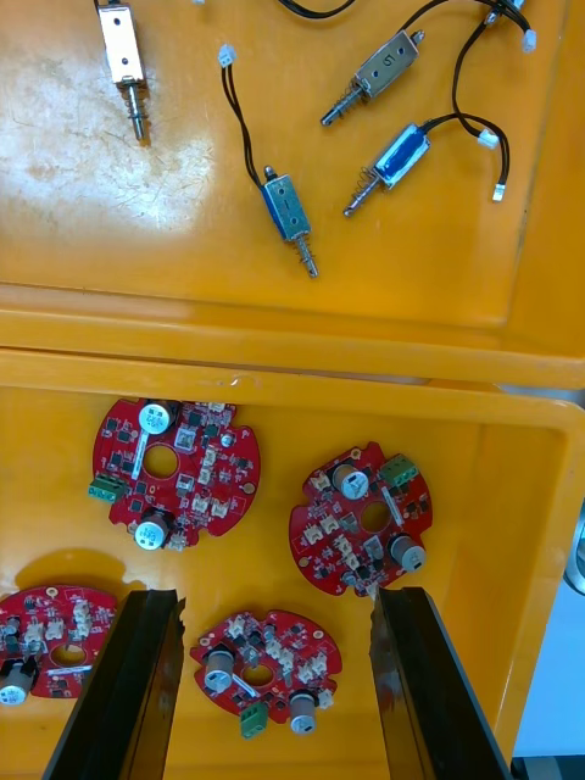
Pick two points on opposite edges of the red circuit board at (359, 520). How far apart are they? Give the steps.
Actual size ~ 8.9 cm
Edge pixels: (325, 590), (392, 456)
Apparent size = sqrt((392 - 325)**2 + (590 - 456)**2) = 150 px
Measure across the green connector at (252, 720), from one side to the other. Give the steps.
Actual size ~ 1.6 cm
Edge pixels: (240, 720), (266, 720)
Apparent size = 266 - 240 = 26 px
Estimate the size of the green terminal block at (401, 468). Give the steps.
Actual size ~ 1.8 cm
Edge pixels: (386, 480), (411, 461)
Apparent size = sqrt((411 - 386)**2 + (480 - 461)**2) = 31 px
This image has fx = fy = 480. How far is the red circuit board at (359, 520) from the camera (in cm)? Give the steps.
Distance from the camera = focal length * actual size / apparent size = 480 * 8.9 / 150 = 28.5 cm
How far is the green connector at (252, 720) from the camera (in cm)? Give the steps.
Distance from the camera = focal length * actual size / apparent size = 480 * 1.6 / 26 = 29.5 cm
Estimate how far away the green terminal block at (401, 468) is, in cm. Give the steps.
Distance from the camera = focal length * actual size / apparent size = 480 * 1.8 / 31 = 27.9 cm
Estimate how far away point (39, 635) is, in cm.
26.6
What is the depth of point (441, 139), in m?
0.25
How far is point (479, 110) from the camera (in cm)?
24.7
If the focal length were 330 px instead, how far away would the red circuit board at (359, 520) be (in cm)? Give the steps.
Distance from the camera = focal length * actual size / apparent size = 330 * 8.9 / 150 = 19.6 cm
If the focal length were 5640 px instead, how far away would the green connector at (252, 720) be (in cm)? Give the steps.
Distance from the camera = focal length * actual size / apparent size = 5640 * 1.6 / 26 = 347.1 cm
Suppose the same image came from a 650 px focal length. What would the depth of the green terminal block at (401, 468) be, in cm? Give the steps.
Distance from the camera = focal length * actual size / apparent size = 650 * 1.8 / 31 = 37.7 cm
